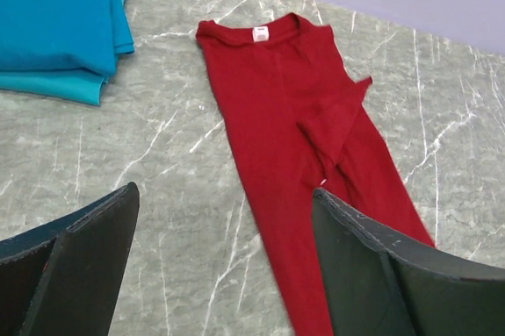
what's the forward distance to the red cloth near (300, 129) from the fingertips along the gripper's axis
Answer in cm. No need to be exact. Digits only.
25
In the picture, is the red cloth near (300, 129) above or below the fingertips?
above
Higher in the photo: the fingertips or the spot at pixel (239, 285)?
the fingertips
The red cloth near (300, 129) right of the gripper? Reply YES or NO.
YES
